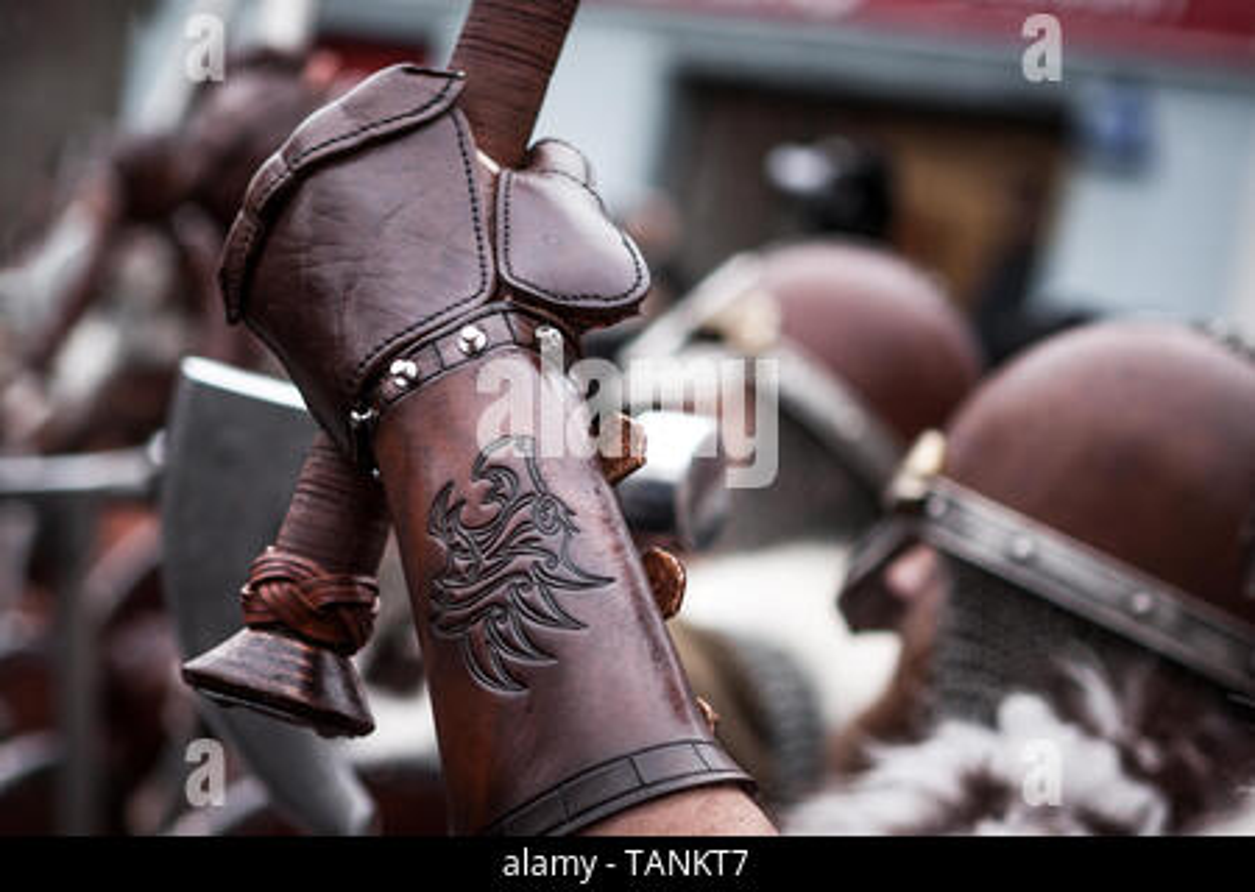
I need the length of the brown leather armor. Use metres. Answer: 0.29
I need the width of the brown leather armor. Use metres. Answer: 0.12
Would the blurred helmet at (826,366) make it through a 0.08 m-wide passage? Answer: Nope
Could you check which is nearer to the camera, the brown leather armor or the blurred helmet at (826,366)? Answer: brown leather armor
